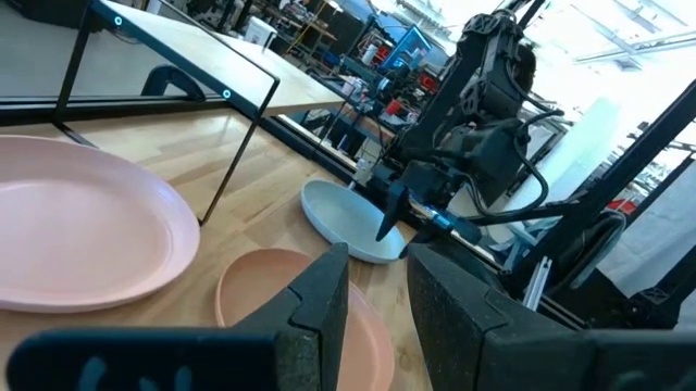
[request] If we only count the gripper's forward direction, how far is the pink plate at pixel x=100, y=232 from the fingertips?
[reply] 7.1 in
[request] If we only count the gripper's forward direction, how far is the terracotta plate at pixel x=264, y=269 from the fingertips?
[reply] 9.3 in
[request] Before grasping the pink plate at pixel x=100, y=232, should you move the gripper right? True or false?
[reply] False
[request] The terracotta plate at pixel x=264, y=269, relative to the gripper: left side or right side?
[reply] Left
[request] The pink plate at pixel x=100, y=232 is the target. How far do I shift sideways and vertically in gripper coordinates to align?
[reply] Left 9.0 in, down 3.0 in
